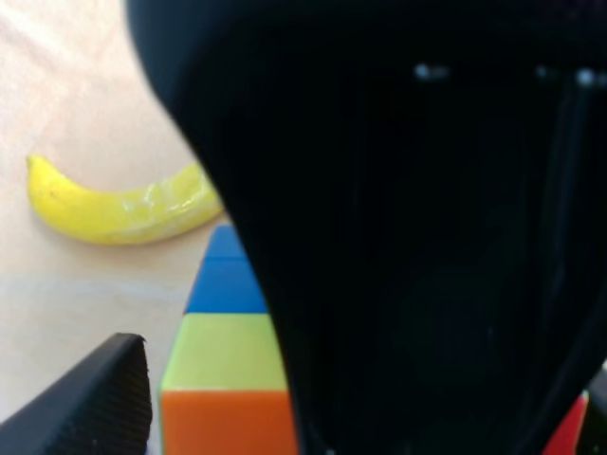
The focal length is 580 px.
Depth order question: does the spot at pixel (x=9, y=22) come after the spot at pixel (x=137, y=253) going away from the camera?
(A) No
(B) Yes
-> (B)
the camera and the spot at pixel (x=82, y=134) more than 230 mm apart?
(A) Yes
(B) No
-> (A)
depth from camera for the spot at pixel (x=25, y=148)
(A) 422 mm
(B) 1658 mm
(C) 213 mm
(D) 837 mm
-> (A)
